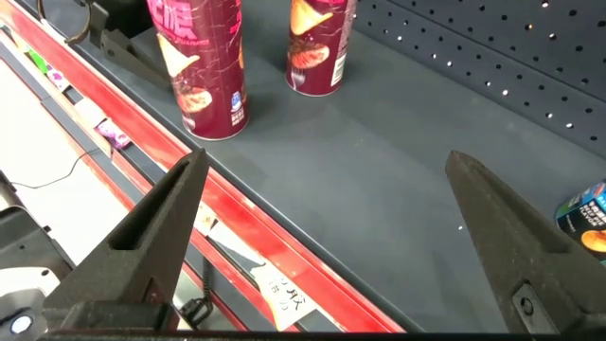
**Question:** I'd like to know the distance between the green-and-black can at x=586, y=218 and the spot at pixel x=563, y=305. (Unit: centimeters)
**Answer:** 24.4

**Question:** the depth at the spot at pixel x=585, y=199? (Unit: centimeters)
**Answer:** 24.8

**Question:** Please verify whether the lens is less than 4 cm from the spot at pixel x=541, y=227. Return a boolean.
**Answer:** False

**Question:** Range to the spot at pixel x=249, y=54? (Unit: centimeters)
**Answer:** 38.0

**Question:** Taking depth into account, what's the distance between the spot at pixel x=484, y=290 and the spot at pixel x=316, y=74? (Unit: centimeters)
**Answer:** 23.9

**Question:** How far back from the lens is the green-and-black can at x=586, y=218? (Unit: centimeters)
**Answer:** 24.3

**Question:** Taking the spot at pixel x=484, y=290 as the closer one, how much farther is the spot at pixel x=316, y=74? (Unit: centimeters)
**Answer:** 8.2

